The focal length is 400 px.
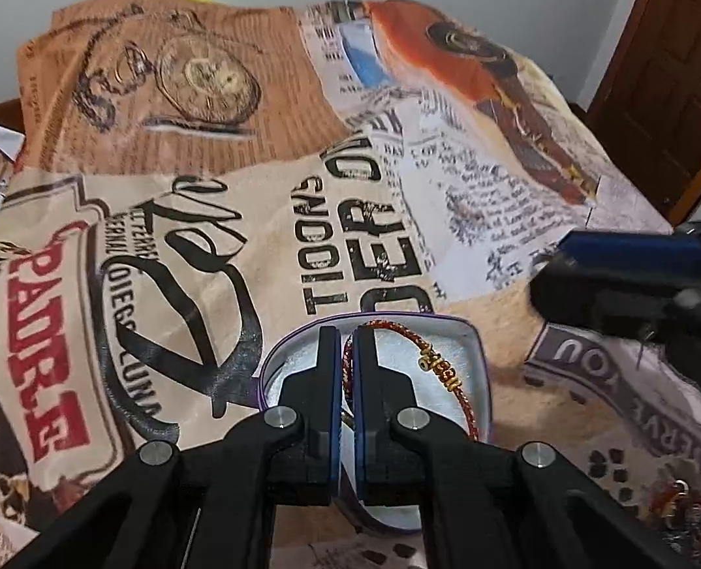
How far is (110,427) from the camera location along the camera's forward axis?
0.15 metres

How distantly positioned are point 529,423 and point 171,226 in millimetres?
235

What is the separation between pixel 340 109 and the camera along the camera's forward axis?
1.490 feet

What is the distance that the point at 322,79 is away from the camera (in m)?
0.50

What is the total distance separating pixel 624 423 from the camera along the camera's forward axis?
0.16m

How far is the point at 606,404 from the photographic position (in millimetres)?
162

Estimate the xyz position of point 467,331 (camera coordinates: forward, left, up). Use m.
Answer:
(0.180, -0.054, -0.022)

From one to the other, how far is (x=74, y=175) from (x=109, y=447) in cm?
28.2

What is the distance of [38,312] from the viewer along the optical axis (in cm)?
15.7

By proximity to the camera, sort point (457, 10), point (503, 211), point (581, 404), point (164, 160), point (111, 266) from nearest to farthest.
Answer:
point (581, 404) < point (111, 266) < point (503, 211) < point (164, 160) < point (457, 10)

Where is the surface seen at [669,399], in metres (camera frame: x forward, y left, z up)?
(0.173, -0.186, -0.075)

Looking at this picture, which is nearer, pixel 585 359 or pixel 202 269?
pixel 585 359

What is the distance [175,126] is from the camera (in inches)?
13.60

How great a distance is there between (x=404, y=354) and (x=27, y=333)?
0.597 ft

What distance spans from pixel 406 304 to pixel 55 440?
0.637 feet

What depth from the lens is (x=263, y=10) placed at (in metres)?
0.55

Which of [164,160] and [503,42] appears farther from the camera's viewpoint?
[503,42]

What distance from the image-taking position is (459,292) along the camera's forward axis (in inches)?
9.21

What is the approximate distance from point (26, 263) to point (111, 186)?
0.553 feet

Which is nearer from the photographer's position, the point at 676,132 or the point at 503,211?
the point at 503,211

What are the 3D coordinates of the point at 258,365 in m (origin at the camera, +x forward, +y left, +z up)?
(0.191, 0.045, -0.040)

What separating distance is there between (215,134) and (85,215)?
0.16 meters

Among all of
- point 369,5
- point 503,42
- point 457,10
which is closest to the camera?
point 369,5
